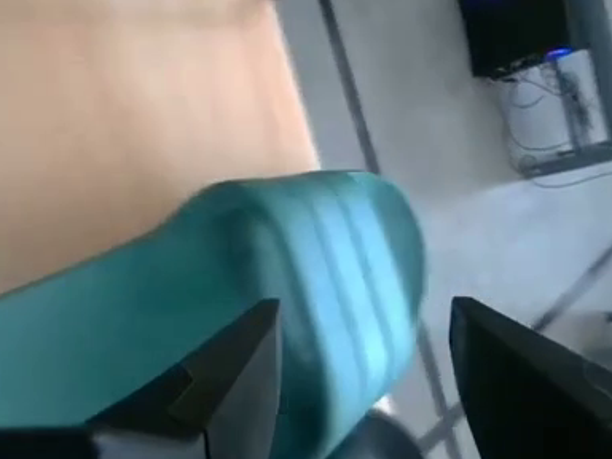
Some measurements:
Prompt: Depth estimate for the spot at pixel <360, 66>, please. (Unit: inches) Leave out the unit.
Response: 79.0

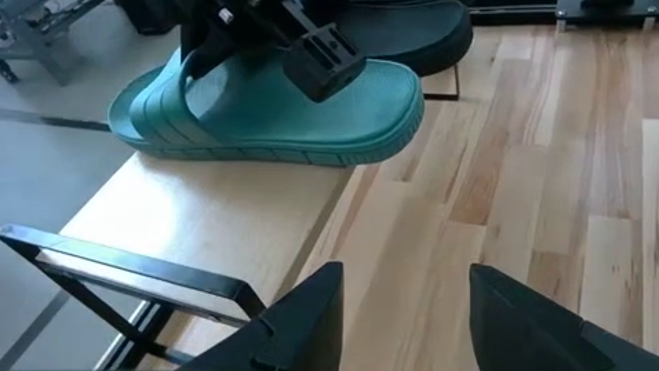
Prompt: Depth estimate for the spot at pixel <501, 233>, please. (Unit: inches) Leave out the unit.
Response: 16.2

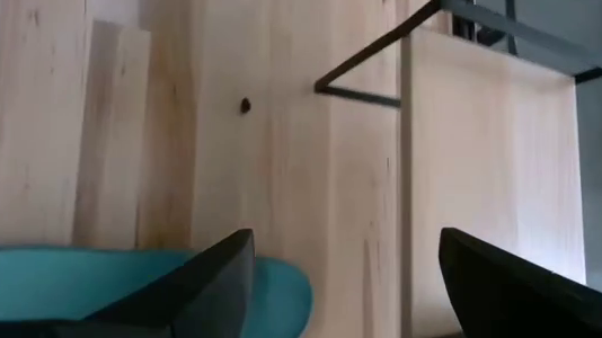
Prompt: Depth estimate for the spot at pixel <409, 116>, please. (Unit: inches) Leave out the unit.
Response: 9.7

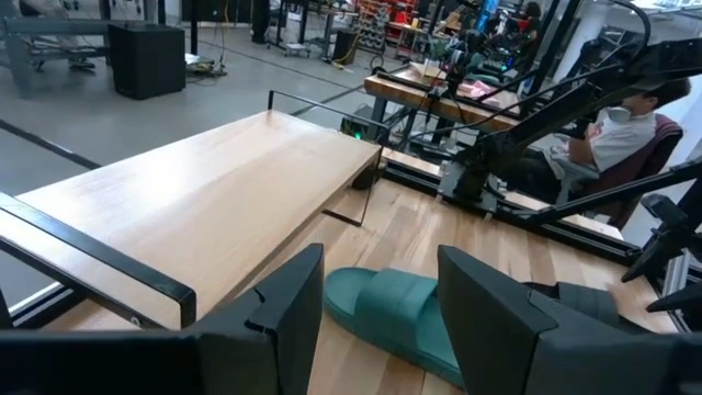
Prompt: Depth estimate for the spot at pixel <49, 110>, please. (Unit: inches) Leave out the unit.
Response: 100.9

